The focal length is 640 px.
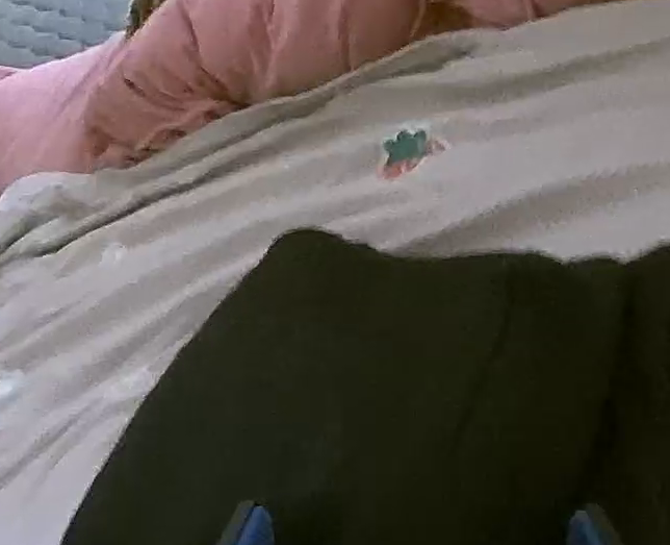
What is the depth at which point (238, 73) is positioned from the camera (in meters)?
0.576

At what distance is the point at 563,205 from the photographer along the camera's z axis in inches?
11.92

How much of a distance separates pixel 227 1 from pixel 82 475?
0.433m

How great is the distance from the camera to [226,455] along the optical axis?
205mm

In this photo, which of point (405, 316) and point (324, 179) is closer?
point (405, 316)

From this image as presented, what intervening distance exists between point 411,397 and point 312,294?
8.8cm

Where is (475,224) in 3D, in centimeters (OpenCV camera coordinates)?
(7.1, -2.5, 32.2)

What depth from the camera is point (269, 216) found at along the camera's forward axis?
1.463ft

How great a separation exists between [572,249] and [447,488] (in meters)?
0.159

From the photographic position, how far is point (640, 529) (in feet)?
0.461

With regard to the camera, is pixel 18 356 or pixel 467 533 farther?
pixel 18 356

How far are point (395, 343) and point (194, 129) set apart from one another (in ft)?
1.502

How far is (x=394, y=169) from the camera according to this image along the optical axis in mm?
417

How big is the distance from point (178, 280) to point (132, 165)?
0.902ft

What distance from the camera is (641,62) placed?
0.378m

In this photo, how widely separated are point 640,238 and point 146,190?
0.508 meters

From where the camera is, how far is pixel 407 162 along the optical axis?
1.371ft

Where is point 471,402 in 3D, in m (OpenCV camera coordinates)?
(0.038, 0.036, 0.175)

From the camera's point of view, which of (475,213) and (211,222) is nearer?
(475,213)

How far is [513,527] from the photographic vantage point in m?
0.144

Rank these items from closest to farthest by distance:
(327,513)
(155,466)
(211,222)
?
(327,513)
(155,466)
(211,222)

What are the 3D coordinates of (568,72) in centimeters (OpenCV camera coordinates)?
(15.8, -14.4, 41.3)

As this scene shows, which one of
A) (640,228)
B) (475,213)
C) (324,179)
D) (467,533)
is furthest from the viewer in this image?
(324,179)
